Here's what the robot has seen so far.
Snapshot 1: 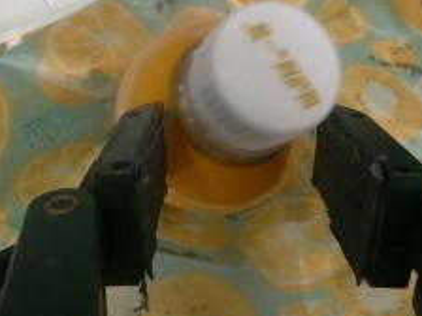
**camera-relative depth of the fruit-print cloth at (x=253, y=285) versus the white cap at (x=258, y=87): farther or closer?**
farther

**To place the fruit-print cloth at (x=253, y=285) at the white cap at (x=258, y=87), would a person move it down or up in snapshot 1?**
up

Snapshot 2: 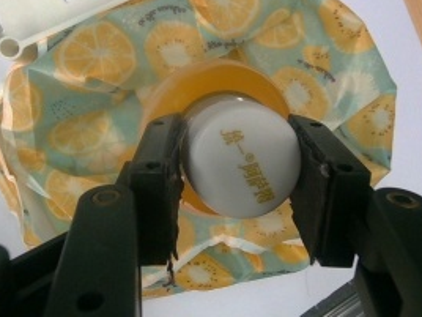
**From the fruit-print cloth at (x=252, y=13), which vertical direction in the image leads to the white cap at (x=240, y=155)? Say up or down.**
down

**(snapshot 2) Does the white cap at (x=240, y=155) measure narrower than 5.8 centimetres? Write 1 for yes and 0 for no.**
1

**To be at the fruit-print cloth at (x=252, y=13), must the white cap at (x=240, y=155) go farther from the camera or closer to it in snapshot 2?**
farther

